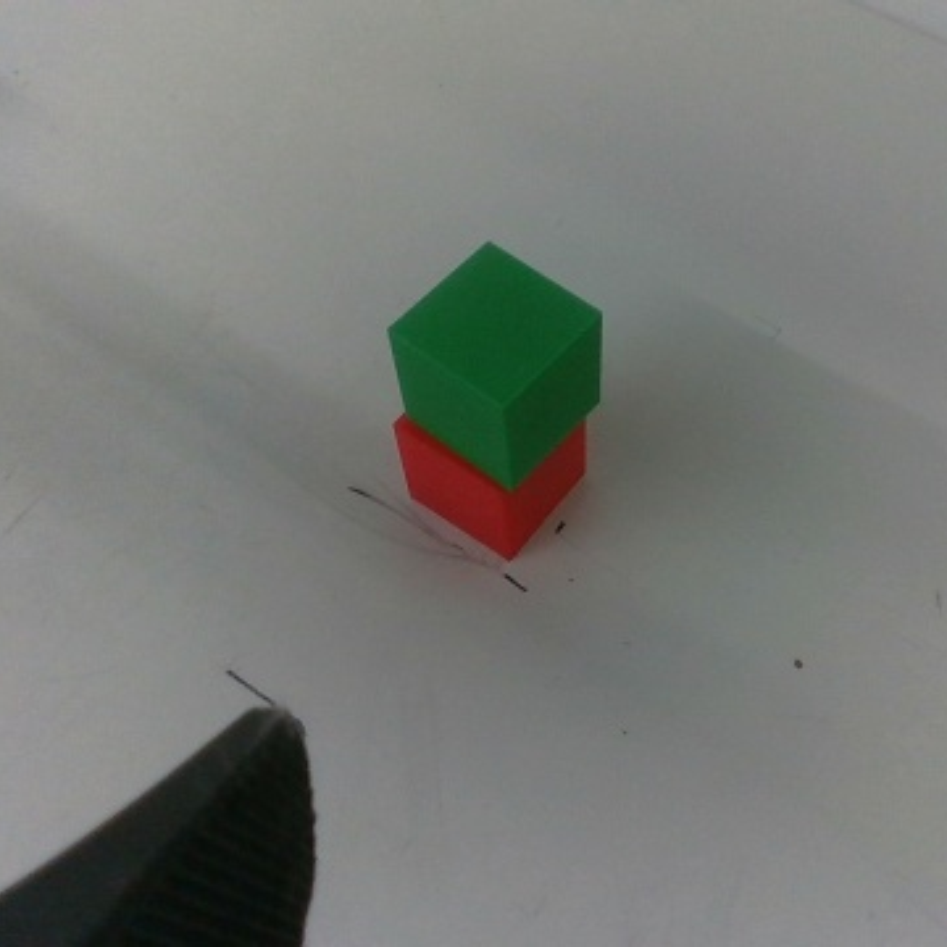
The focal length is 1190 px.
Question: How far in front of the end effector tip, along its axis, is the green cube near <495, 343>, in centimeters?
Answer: Approx. 26.4 centimeters.

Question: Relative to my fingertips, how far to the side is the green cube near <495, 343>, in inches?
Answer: Best guess: 1.4 inches left.

